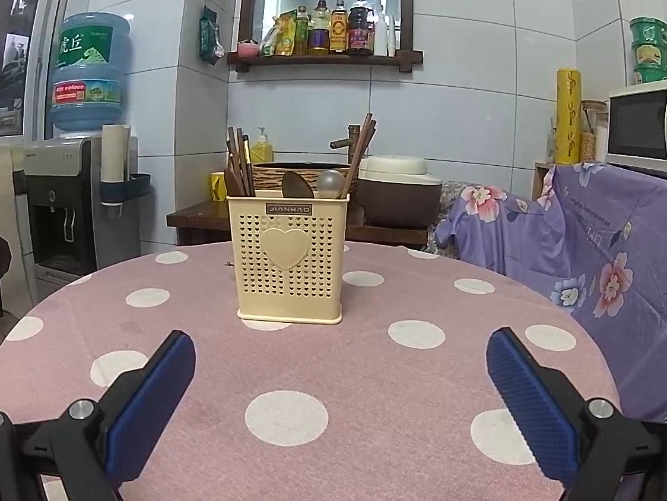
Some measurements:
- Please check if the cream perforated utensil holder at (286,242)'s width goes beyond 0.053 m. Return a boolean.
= true
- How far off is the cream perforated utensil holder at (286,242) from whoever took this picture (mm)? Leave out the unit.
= 416
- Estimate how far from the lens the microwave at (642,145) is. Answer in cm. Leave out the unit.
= 72.1
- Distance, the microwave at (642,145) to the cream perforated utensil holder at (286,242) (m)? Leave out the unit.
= 0.968
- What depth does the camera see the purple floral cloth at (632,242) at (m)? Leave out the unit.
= 0.632
